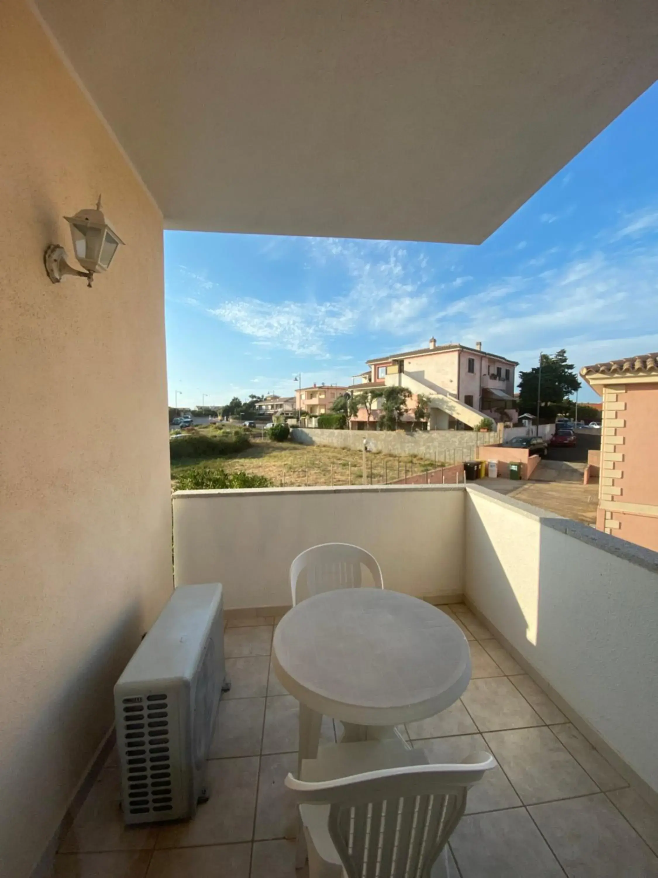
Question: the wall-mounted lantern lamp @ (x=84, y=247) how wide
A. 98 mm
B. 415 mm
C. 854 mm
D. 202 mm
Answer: D

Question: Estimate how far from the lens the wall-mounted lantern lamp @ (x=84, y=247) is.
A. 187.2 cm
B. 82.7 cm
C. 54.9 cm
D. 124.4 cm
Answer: D

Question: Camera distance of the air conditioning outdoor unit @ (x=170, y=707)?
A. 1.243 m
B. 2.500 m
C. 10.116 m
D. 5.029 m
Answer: A

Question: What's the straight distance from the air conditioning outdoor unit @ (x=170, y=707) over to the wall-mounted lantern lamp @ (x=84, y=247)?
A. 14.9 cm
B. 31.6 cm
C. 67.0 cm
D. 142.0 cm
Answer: D

